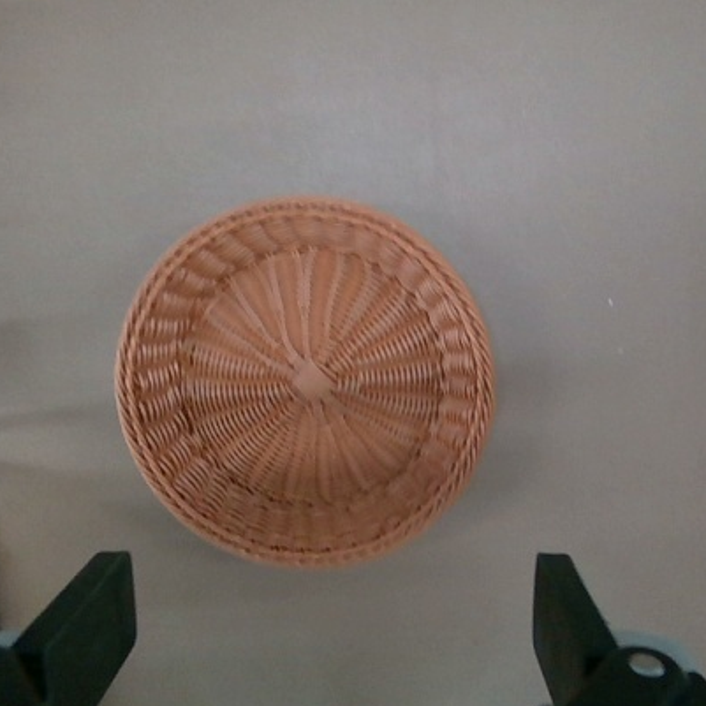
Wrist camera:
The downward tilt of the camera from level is 81 degrees.
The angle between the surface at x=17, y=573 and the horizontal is 0 degrees.
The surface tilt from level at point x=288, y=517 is 55 degrees.
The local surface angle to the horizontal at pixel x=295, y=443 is 2 degrees.
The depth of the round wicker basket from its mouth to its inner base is 4.3 cm.
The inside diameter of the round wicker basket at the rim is 27.4 cm.
